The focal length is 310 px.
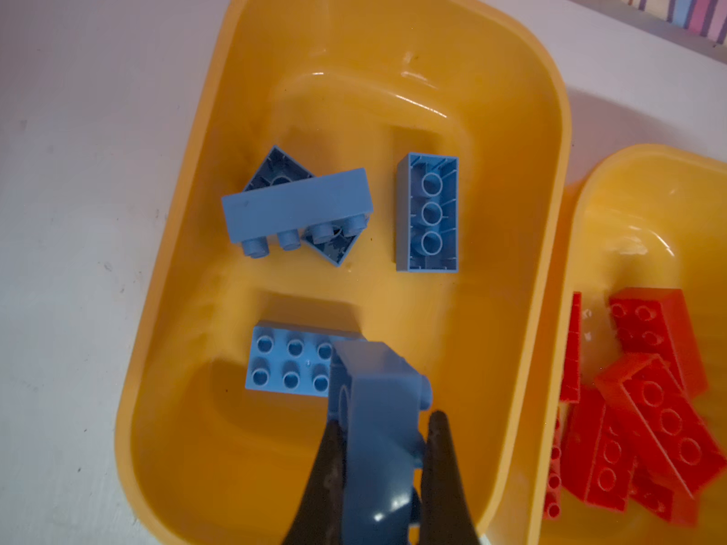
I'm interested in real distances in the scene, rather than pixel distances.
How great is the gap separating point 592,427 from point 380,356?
0.619 feet

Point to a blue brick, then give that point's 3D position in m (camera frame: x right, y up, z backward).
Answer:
[375, 377], at (0.003, -0.025, -0.079)

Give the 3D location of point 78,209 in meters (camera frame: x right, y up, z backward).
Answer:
(-0.160, 0.033, -0.162)

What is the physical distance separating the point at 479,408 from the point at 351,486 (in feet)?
0.339

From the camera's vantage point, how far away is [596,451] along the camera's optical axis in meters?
0.199

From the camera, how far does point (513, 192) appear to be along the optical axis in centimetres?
17.1

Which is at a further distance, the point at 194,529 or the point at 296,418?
the point at 296,418

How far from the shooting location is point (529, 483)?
0.485 feet

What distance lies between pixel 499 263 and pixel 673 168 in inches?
4.06

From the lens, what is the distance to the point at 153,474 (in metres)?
0.118

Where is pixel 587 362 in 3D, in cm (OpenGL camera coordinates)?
(15.8, -5.9, -22.6)

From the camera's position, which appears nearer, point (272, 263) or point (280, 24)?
point (280, 24)

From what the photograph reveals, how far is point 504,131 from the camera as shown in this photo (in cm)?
18.1

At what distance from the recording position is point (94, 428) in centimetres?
16.4

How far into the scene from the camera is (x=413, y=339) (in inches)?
7.82

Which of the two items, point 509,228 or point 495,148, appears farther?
point 495,148

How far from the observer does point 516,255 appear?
15.9 cm

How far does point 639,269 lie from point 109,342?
0.356 m
